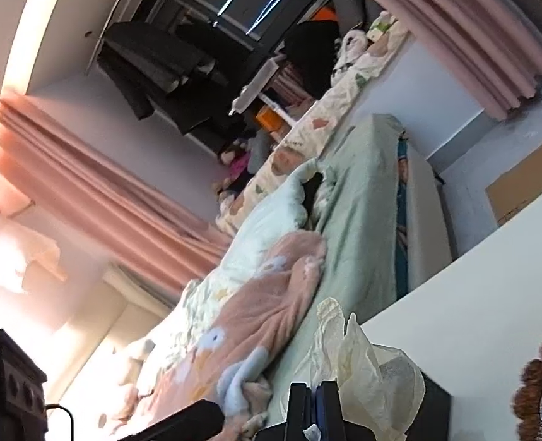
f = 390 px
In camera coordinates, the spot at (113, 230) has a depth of 2.3 m.
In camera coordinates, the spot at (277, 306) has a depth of 0.7 m.
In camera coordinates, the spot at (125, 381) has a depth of 1.5 m.
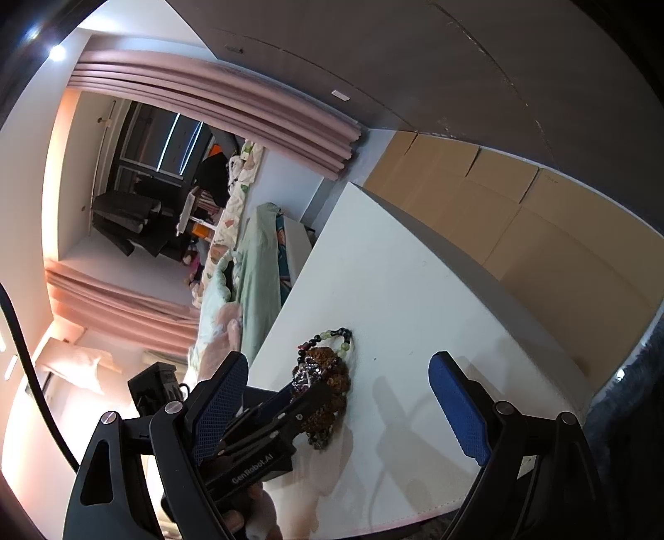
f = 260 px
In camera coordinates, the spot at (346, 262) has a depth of 0.3 m.
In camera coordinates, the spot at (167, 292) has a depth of 2.0 m.
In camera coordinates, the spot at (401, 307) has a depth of 0.2 m.
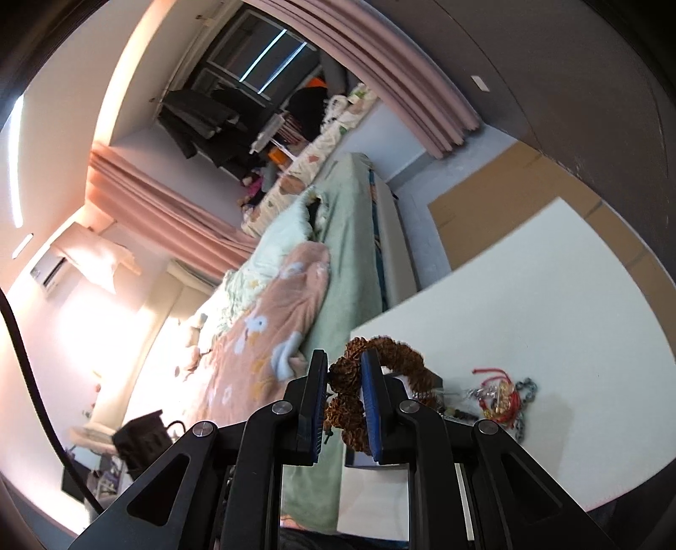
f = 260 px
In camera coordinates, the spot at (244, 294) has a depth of 1.1 m.
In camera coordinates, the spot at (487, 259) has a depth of 0.3 m.
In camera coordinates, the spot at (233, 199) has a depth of 2.2 m.
